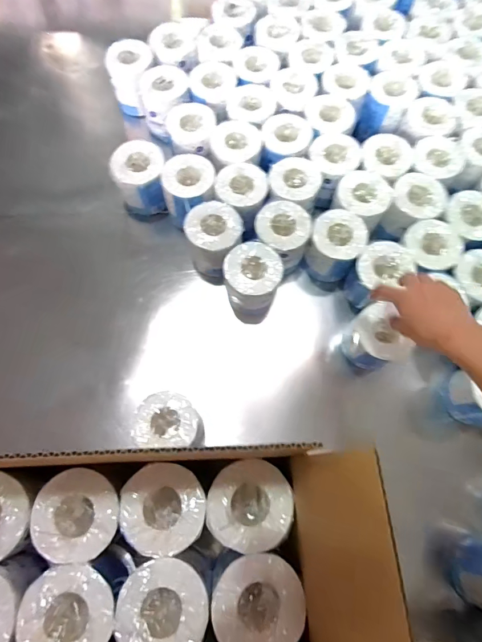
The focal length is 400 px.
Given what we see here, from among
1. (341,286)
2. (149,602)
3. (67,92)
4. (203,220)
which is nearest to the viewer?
(149,602)

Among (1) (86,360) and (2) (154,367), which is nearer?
(1) (86,360)

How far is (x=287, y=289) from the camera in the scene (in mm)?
850

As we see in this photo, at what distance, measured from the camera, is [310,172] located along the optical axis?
28.73 inches

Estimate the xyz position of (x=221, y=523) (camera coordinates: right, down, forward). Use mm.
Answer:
(-21, 221, 440)

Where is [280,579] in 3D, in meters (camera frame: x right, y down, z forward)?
(0.042, 0.270, 0.423)

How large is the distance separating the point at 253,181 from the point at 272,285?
20.3 centimetres

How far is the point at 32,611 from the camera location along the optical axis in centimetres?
40.9

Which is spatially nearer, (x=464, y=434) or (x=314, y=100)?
(x=464, y=434)

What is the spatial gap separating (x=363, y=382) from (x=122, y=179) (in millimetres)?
578

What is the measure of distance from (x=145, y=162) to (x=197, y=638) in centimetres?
70.8

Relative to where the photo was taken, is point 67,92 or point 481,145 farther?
point 67,92

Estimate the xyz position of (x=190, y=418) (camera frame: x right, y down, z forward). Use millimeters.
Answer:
(-74, 144, 590)

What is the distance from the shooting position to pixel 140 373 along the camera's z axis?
2.687 feet

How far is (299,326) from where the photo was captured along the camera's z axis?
856 millimetres

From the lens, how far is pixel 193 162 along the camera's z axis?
28.58 inches

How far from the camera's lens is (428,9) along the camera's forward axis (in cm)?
86.3

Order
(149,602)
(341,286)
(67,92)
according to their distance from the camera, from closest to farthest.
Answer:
(149,602) < (341,286) < (67,92)

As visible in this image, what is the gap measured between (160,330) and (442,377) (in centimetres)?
55.1

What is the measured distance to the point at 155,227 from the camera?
82.2 cm

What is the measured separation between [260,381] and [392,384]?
27.0 centimetres

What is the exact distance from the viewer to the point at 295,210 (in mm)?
701

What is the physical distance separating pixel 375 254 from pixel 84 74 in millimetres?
820
